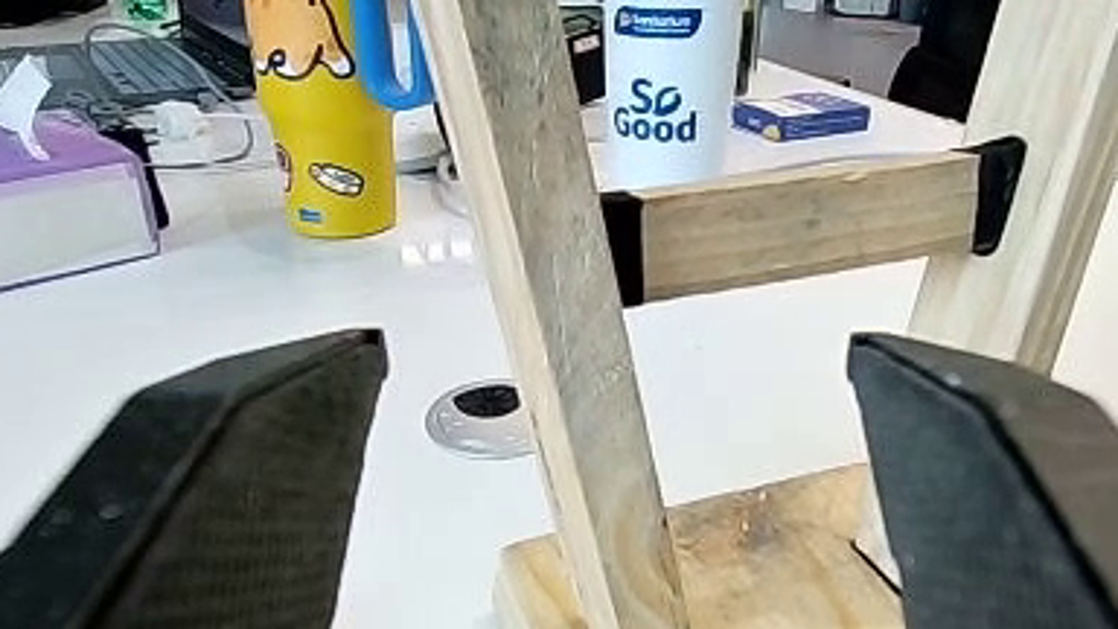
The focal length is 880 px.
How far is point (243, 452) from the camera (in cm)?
6.9
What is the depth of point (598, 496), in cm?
19.2
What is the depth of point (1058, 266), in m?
0.222
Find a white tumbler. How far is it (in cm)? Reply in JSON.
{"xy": [668, 1], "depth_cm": 50.5}
